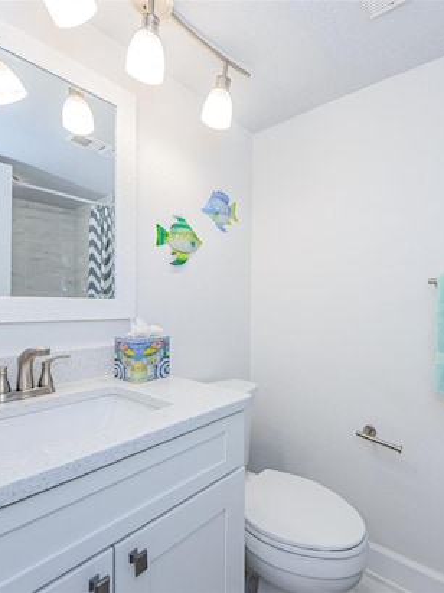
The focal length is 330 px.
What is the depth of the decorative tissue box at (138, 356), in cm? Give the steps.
Endpoints: (114, 358), (170, 358)
Physical size ≈ 19.9 cm
Size in pixels = 170 - 114 = 56 px
Depth = focal length · physical size / size in pixels = 330 · 19.9 / 56 = 117.3 cm
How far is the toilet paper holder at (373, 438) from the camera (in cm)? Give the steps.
Endpoints: (356, 431), (402, 450)
Physical size ≈ 22.0 cm
Size in pixels = √((402 - 356)² + (450 - 431)²) = 50 px
Depth = focal length · physical size / size in pixels = 330 · 22.0 / 50 = 145.2 cm
